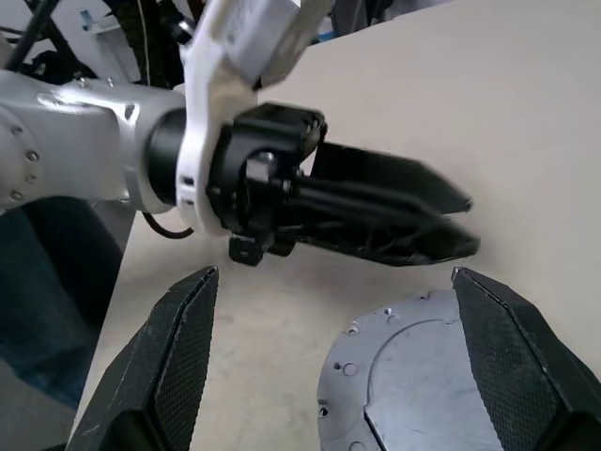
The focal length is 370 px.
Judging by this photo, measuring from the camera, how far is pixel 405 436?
4.51 inches

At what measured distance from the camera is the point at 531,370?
67mm

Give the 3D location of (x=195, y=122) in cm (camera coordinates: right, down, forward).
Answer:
(-3.8, -3.9, 14.2)

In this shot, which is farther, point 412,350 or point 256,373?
point 256,373

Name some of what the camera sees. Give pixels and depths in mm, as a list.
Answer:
- lid (413, 390): 125 mm

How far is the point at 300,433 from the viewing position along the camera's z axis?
167 millimetres

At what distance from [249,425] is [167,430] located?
0.415ft

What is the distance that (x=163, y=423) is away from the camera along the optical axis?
6.4 centimetres

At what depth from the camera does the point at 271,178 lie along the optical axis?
0.457ft

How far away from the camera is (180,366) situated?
7.2 cm

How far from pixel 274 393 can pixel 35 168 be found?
16.2 centimetres

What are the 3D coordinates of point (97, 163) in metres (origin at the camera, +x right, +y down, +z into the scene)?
(-0.097, -0.031, 0.180)

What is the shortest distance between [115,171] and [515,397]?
0.18m

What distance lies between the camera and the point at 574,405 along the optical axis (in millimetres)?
60

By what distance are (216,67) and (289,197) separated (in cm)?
5.5

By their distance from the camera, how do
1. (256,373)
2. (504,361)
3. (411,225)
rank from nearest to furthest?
(504,361)
(411,225)
(256,373)

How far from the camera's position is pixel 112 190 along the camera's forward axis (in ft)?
0.62

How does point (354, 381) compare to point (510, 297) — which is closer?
point (510, 297)
